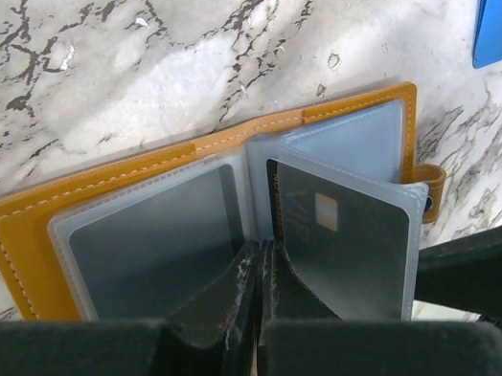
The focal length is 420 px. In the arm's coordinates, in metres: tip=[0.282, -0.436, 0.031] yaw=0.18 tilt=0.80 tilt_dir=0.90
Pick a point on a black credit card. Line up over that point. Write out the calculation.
Black credit card: pixel (349, 240)
Spot straight below the gripper: (245, 237)
Gap right in the picture ~ 0.003 m
Gap up in the picture ~ 0.017 m
Picture right, in the arm's axes = (cos(yaw), sin(yaw)) = (cos(0.18), sin(0.18)) = (0.984, 0.179)
Picture up, in the arm's axes = (-sin(yaw), cos(yaw)) = (-0.179, 0.984)
Move = gap right * picture right + gap up * picture up = 0.003 * (0.984, 0.179) + 0.017 * (-0.179, 0.984) = (0.000, 0.017) m
Target = tip + move = (0.282, -0.436) + (0.000, 0.017) = (0.282, -0.419) m
Length of the move = sqrt(0.000**2 + 0.017**2) = 0.017 m
Lined up before moving (within 0.02 m)? 0.017 < 0.02, so yes
